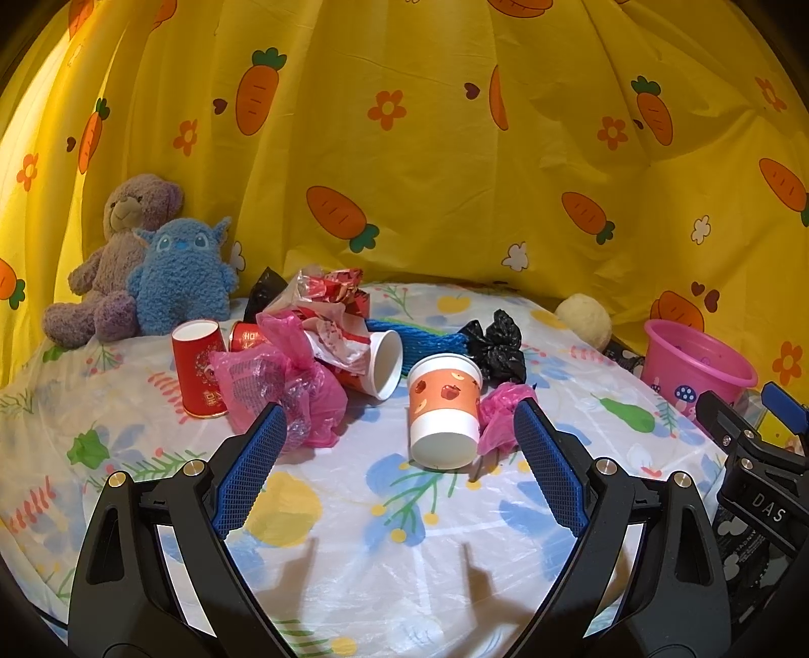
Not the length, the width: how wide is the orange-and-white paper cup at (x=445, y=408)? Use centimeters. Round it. 6 cm
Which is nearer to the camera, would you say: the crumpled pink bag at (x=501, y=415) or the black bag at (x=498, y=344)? the crumpled pink bag
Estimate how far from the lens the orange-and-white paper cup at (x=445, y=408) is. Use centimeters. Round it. 22 cm
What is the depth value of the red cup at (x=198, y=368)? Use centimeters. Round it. 24 cm
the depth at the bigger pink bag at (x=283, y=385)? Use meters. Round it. 0.23 m
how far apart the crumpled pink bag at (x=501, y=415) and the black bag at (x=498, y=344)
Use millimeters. 142 mm
